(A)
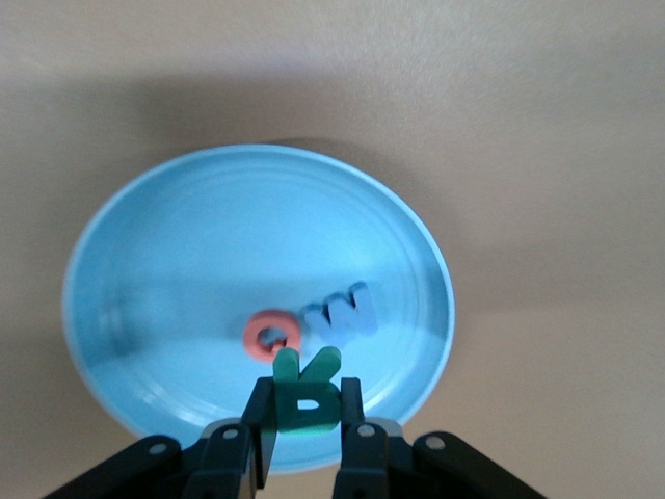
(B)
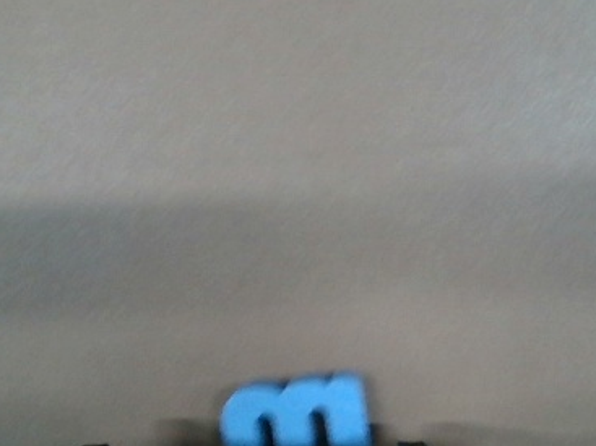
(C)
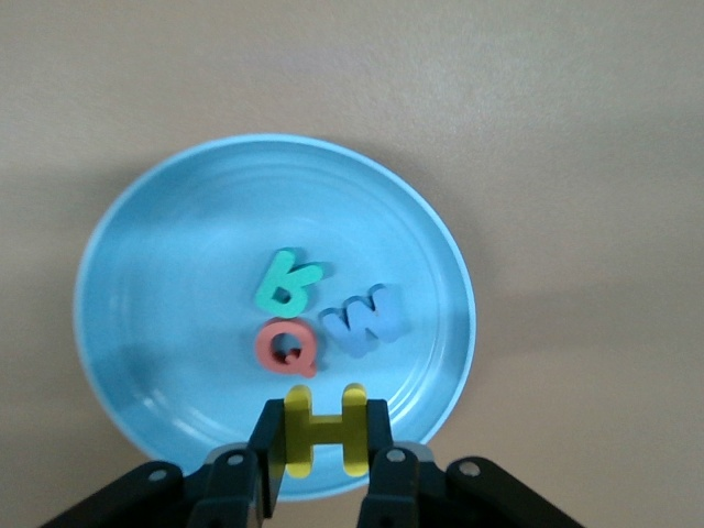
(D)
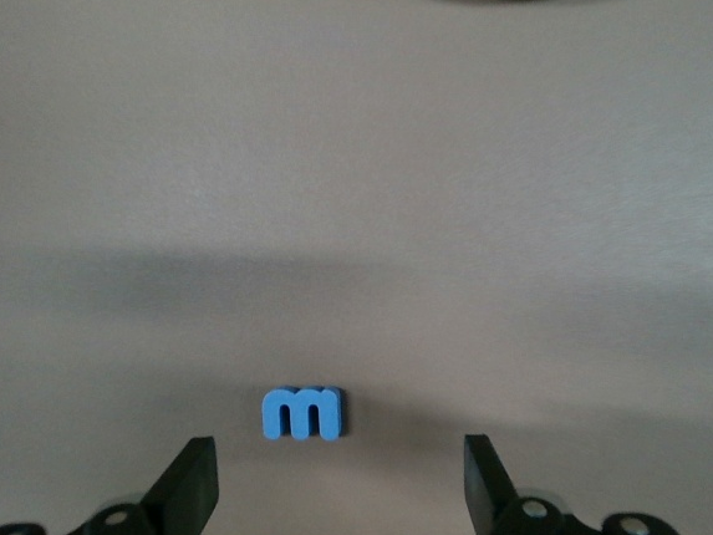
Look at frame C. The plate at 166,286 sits 22 cm from the camera.
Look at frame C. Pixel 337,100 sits 21 cm from the camera.
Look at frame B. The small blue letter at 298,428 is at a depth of 16 cm.
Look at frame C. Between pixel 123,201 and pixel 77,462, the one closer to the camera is pixel 123,201.
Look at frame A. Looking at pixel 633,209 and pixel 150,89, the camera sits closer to pixel 150,89.
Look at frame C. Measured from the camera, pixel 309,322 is 23 cm away.
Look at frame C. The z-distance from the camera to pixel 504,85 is 21 cm.
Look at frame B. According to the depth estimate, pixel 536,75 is 15 cm from the camera.
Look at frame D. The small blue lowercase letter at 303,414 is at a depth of 22 cm.
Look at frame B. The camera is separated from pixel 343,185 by 16 cm.
